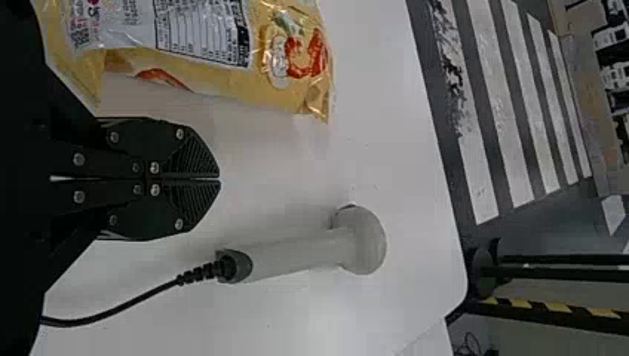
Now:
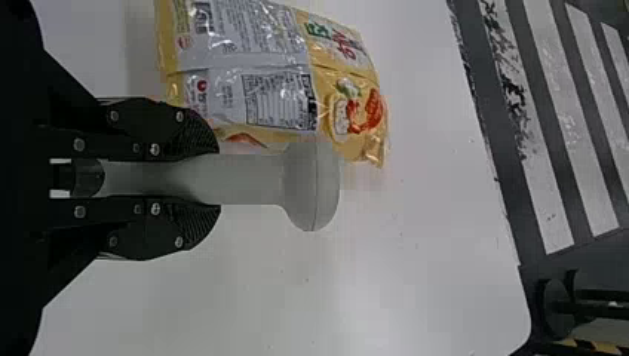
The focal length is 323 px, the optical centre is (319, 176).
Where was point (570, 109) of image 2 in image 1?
[500, 91]
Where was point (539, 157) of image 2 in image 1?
[472, 136]
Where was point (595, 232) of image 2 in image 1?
[515, 204]
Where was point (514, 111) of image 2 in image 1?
[452, 91]
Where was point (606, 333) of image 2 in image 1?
[520, 290]
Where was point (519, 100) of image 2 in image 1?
[458, 80]
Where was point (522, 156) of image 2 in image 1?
[459, 134]
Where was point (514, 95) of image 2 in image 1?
[453, 75]
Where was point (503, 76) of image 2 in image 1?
[444, 56]
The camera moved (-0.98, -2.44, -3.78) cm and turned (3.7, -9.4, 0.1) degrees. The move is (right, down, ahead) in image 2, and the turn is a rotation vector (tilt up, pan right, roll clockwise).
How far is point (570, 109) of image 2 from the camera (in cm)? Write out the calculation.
In image 1: (500, 91)
Lens distortion: small
With the camera's turn undone = (500, 91) rotated by (-3.7, 9.4, -0.1) degrees = (574, 104)
Parallax in y = 104 - 109 = -5 px, too small to triangulate
Estimated depth ≈ 272.1 cm
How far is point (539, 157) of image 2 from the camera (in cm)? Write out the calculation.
In image 1: (472, 136)
Lens distortion: small
With the camera's turn undone = (472, 136) rotated by (-3.7, 9.4, -0.1) degrees = (542, 154)
Parallax in x = 542 - 539 = 3 px, too small to triangulate
Estimated depth ≈ 223.7 cm
